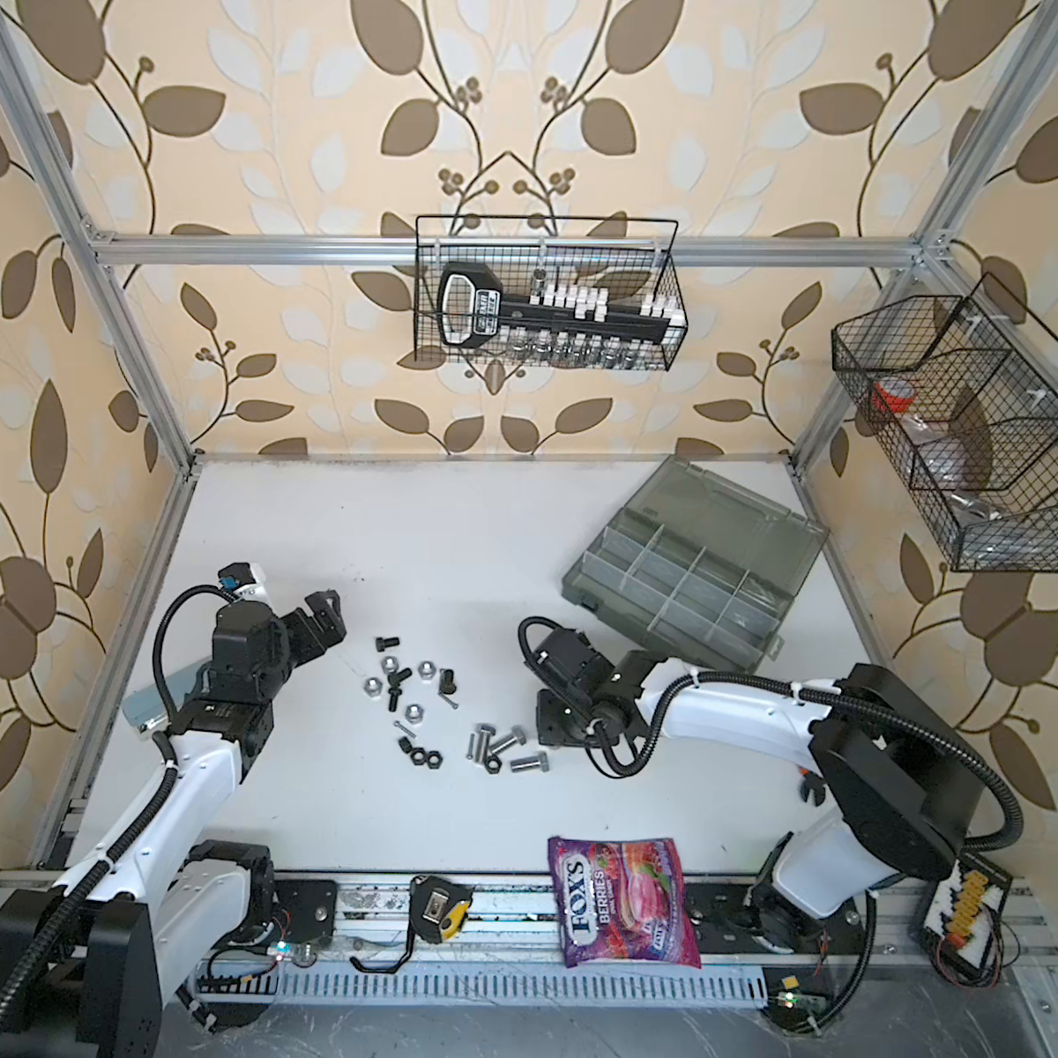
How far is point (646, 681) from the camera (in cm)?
63.2
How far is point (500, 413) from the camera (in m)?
1.187
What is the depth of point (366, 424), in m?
1.206
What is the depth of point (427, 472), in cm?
121.7
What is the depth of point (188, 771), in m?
0.547
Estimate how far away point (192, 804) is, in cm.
52.4
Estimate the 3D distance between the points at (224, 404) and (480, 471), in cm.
48.2
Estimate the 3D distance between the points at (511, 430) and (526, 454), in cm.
6.7
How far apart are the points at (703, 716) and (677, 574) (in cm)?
46.9
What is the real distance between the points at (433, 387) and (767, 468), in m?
0.642
